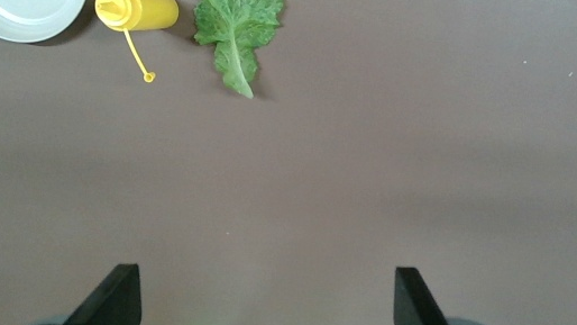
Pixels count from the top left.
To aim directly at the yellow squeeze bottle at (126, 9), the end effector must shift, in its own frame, up.
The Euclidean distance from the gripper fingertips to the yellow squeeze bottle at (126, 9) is 36.5 centimetres.
